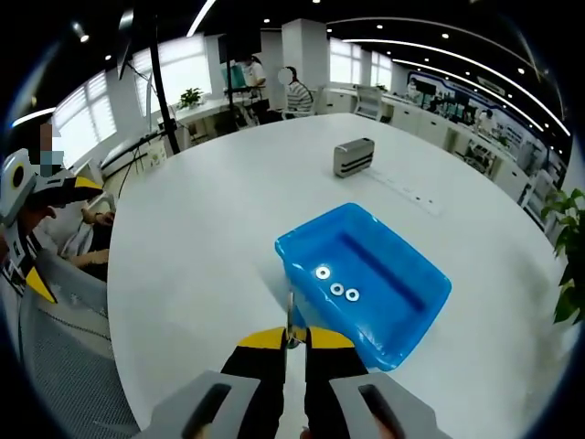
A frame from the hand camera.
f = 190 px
| further back: the surface at <182, 190> or the surface at <381, 127> | the surface at <381, 127> |
| range the surface at <245, 180> to the surface at <326, 245> | 232 mm |
| the surface at <198, 310> depth value | 194 mm |
| range the surface at <381, 127> to the surface at <198, 310> | 925 mm |
| closest between the surface at <245, 180> and the surface at <343, 219> | the surface at <343, 219> |
